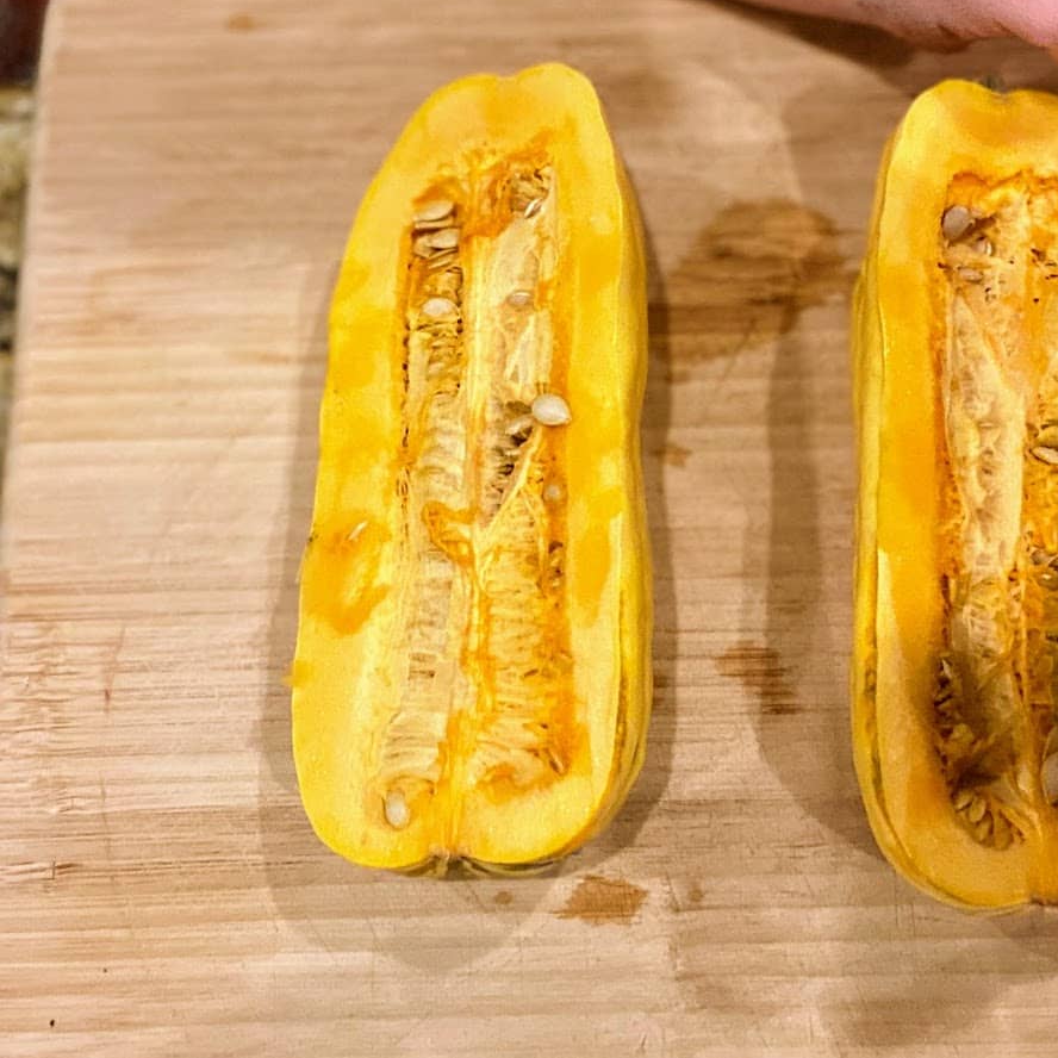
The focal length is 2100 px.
Question: distance camera the delicata squash half at (1018, 506)
Measure in millimeters. Return JSON.
Answer: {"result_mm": 460}

Question: distance camera the surface at (703, 254)
Measure in millimeters. Return JSON.
Answer: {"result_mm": 513}

Question: distance camera the surface at (117, 362)
Measure in millimeters. Return JSON.
Answer: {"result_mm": 503}

Question: distance camera the surface at (63, 377)
Measure in millimeters. Return JSON.
Answer: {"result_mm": 501}

Question: distance camera the surface at (381, 642)
Measure in millimeters. Return JSON.
Answer: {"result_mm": 446}

Question: Calculate the distance from the surface at (117, 362) to the delicata squash half at (1018, 506). Measure in millimeters. Return JSON.
Answer: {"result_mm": 216}

Question: Give the 3D distance separating the surface at (63, 377) and the surface at (381, 642). Measure in millimeters. Return JSON.
Answer: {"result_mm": 115}

